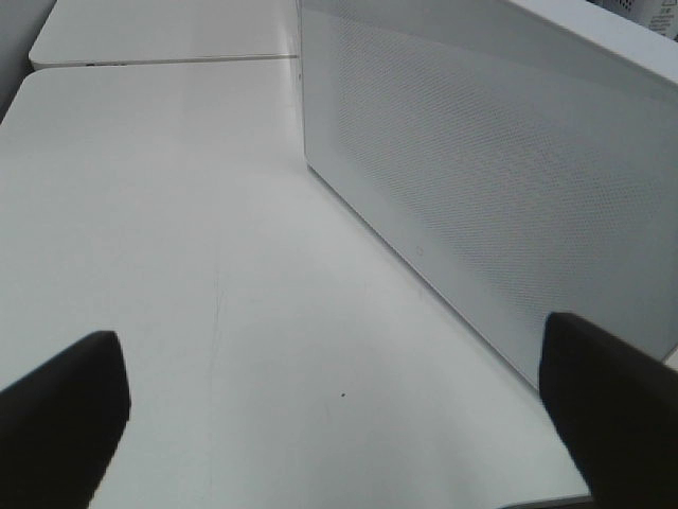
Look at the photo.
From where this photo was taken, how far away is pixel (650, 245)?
24.6 centimeters.
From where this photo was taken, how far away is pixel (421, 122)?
35.3 centimeters.
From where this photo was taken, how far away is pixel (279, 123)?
60.0 centimeters.
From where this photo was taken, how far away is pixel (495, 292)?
36.6 centimeters.
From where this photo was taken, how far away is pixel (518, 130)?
28.4 centimeters.
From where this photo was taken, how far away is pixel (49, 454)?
9.1 centimeters.
